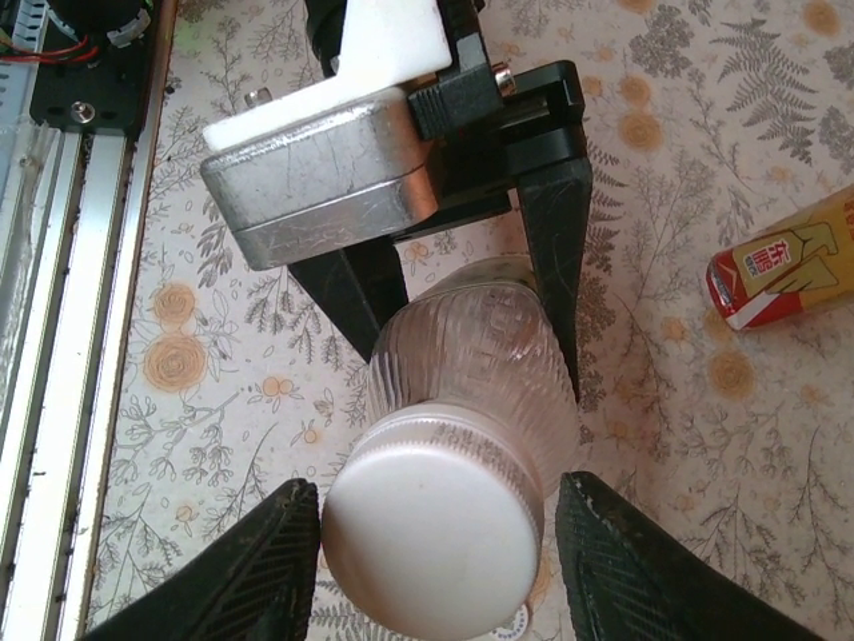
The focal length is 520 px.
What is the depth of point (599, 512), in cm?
7.4
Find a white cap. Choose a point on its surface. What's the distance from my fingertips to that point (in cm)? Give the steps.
Where the fingertips would meet: pixel (439, 499), depth ≈ 9.6 cm
White cap: pixel (434, 506), depth ≈ 8.8 cm
Forward = object depth - fingertip depth = 8.8 - 9.6 = -0.8 cm
Right of the fingertips ≈ -0.1 cm
Down from the fingertips ≈ -0.1 cm
Straight-line distance = √(forward² + right² + down²) = √((-0.8)² + (-0.1)² + (-0.1)²) = 0.8 cm
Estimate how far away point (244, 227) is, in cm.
10.0
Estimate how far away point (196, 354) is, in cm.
34.6
